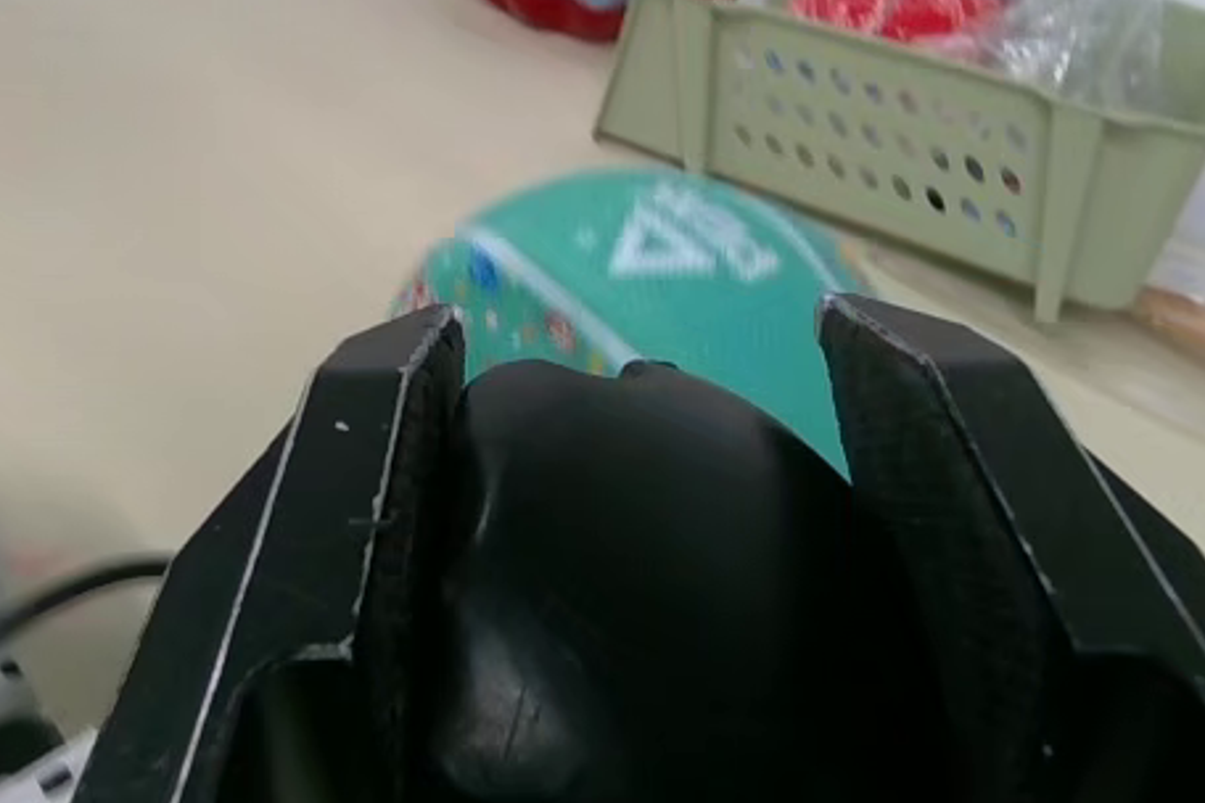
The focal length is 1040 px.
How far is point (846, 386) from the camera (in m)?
0.090
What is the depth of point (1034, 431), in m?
0.067
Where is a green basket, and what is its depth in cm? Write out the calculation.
Position in the image: (1042, 188)
Opposite edges: (627, 26), (1192, 183)
Size in pixels = √((1192 - 627)² + (183 - 26)²) = 586 px
Actual size ≈ 29.0 cm
Depth = focal length · actual size / size in pixels = 1040 · 29.0 / 586 = 51.5 cm
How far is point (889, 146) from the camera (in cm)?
52.2
